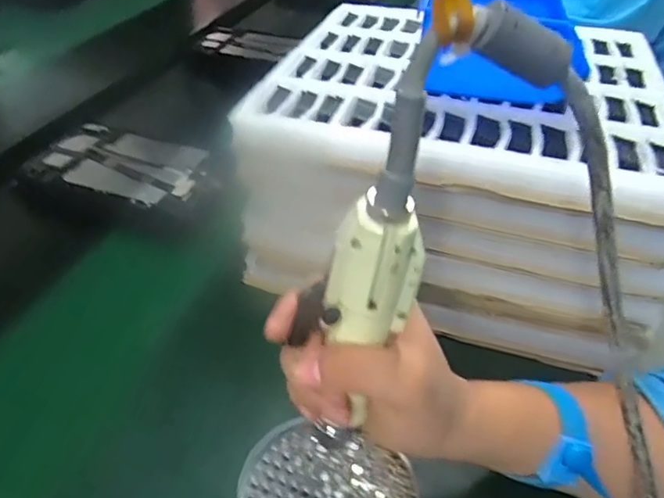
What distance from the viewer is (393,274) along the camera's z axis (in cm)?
25.5

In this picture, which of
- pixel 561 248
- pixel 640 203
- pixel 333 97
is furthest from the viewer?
pixel 333 97

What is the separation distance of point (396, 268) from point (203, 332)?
0.311 m

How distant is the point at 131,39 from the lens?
1.262 m

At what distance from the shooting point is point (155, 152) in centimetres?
69.0

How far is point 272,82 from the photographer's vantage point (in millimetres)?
483

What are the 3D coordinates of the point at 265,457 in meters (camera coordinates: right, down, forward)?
(-0.047, 0.145, 0.397)

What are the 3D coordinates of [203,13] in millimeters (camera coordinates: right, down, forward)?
(-425, -780, 1785)

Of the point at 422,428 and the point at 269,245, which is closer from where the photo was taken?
the point at 422,428

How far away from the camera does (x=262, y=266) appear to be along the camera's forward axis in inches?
20.50

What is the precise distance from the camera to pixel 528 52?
200 millimetres

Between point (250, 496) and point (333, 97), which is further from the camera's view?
point (333, 97)

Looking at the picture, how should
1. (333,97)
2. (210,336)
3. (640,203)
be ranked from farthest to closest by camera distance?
1. (210,336)
2. (333,97)
3. (640,203)

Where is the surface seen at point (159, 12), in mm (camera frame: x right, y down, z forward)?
(-389, -531, 1206)

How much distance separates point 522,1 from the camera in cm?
49.1

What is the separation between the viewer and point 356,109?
454 mm

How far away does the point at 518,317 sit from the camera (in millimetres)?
473

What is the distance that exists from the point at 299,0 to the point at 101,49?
48.1 centimetres

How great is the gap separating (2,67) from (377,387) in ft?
4.090

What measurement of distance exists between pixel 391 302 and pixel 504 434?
132 mm

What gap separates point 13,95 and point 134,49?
290 mm

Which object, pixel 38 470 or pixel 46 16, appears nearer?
pixel 38 470

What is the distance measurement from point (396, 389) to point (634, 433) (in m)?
0.121
